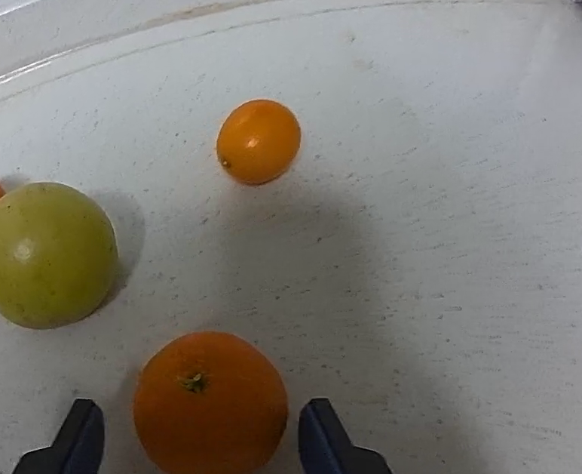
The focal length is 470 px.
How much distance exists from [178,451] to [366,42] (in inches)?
9.74

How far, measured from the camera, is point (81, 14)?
24.4 centimetres

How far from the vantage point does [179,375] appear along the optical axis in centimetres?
10.5

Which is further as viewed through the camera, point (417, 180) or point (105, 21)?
point (105, 21)

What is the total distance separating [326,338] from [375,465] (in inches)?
2.54

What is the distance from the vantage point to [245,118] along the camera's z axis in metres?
0.17

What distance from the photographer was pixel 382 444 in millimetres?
128

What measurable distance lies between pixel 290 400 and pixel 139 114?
0.16 meters

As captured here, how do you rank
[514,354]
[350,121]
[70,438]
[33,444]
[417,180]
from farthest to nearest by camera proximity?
[350,121], [417,180], [514,354], [33,444], [70,438]

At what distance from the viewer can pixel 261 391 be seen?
10.7 centimetres

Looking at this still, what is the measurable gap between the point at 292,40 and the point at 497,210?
155 mm

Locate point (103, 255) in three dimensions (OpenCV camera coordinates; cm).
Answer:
(-5.7, 0.5, 13.5)

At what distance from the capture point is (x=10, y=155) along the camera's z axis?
0.20 meters

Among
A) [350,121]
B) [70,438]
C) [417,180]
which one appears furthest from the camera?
[350,121]

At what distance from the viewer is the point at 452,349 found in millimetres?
148

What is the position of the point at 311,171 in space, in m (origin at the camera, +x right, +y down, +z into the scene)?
(0.009, -0.027, 0.194)

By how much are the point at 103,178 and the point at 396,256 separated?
12.6 centimetres

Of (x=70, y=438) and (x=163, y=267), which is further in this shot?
(x=163, y=267)

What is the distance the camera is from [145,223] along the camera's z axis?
0.17 meters

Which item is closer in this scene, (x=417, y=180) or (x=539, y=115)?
(x=417, y=180)

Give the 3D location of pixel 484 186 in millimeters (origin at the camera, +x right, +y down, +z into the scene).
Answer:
(87, -24, 195)

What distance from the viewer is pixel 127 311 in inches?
5.92

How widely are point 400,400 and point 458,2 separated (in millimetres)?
314
